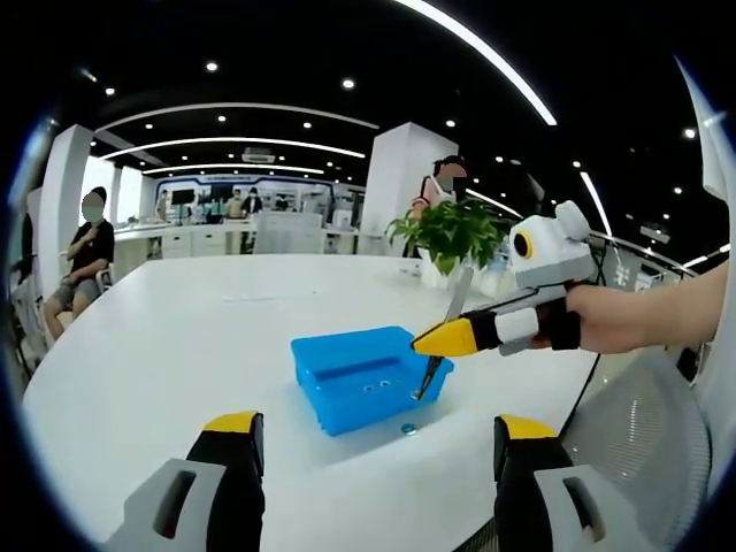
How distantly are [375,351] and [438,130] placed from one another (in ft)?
12.316

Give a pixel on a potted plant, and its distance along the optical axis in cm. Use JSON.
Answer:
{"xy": [451, 236], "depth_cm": 69.1}

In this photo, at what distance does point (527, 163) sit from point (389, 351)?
4.273 m

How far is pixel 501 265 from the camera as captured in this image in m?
0.787

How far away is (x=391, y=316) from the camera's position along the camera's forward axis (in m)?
0.541

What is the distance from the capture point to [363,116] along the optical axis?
9.590 feet

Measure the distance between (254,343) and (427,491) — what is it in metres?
0.323

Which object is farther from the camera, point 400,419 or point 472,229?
point 472,229

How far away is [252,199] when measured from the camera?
416.5cm

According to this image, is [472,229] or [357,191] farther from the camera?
[357,191]

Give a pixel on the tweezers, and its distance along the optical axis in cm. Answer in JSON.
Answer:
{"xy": [430, 374], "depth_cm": 19.7}

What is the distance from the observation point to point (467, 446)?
0.217 m

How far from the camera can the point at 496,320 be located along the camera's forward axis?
16.8cm

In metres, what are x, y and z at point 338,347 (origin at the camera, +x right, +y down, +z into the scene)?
(-0.056, 0.063, 0.313)

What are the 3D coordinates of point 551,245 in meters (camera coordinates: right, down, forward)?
(0.142, -0.046, 0.163)

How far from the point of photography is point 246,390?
0.248 metres

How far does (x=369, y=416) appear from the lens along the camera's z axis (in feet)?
0.749

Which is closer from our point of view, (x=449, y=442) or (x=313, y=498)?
(x=313, y=498)

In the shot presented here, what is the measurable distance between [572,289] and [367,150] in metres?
5.009
